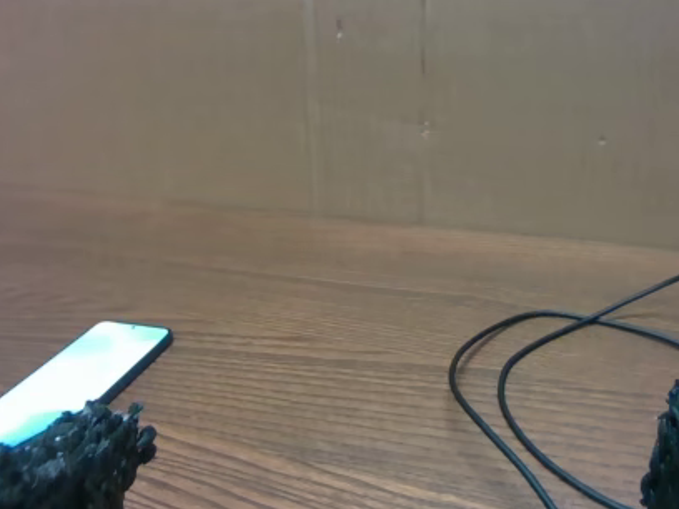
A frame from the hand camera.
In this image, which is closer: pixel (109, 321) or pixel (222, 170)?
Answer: Pixel (109, 321)
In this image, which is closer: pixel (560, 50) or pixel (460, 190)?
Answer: Pixel (560, 50)
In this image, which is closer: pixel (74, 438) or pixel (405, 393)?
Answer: Pixel (74, 438)
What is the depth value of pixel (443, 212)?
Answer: About 64.5 cm
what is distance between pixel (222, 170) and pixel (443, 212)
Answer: About 30.6 cm
